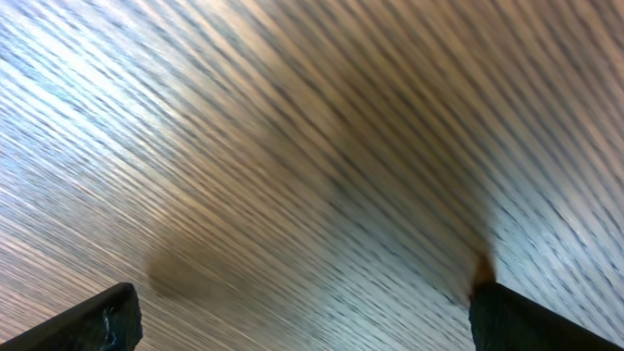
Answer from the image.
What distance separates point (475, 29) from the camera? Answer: 6.9 cm.
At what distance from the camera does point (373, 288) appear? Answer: 10.0 cm.
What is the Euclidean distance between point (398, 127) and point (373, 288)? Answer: 4.8 cm.
